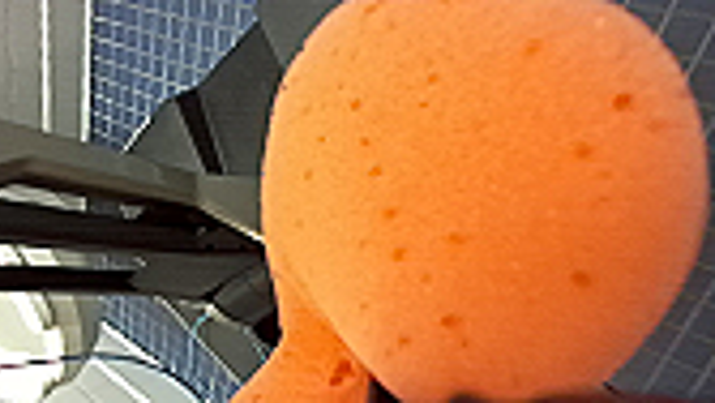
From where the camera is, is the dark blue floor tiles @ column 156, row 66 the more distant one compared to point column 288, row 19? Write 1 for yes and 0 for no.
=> 1
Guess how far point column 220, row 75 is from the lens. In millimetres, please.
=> 573 mm.
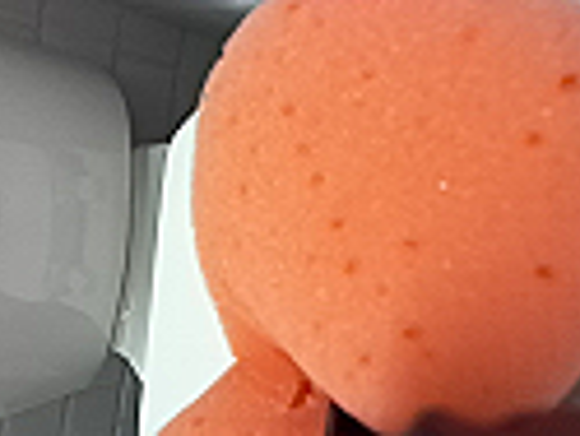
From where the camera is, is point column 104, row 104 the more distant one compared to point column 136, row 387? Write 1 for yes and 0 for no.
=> 0
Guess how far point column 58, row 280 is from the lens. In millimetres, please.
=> 350 mm.
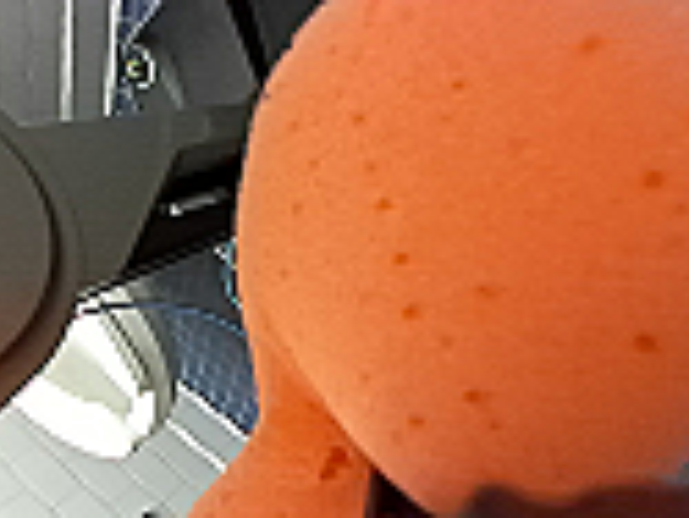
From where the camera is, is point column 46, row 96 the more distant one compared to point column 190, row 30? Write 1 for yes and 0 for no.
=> 1
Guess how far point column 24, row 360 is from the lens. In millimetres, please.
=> 156 mm.
